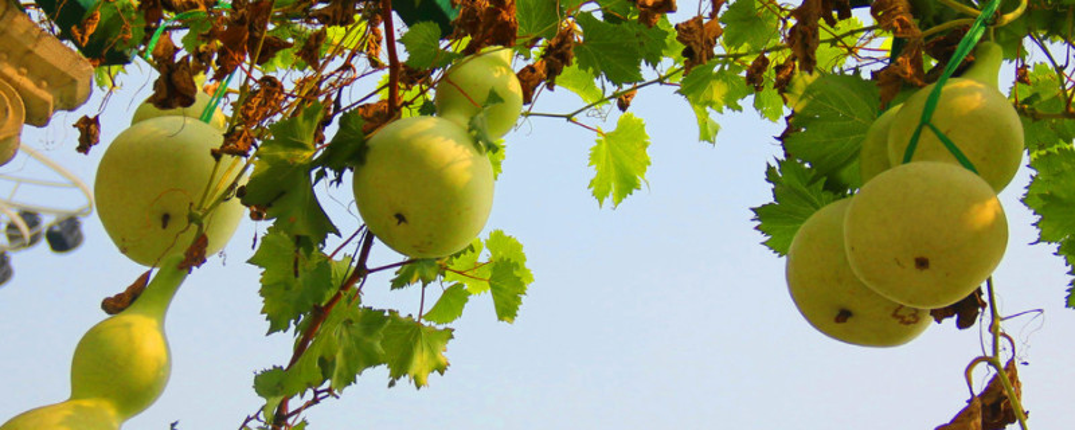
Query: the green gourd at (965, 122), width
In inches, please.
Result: around 4.6 in
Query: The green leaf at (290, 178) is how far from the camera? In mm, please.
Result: around 1722 mm
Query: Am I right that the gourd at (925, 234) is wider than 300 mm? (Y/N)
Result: N
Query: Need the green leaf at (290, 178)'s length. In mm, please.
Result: around 124 mm
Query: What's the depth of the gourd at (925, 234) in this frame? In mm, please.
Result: around 1326 mm
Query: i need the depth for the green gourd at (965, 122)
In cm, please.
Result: around 143.9 cm
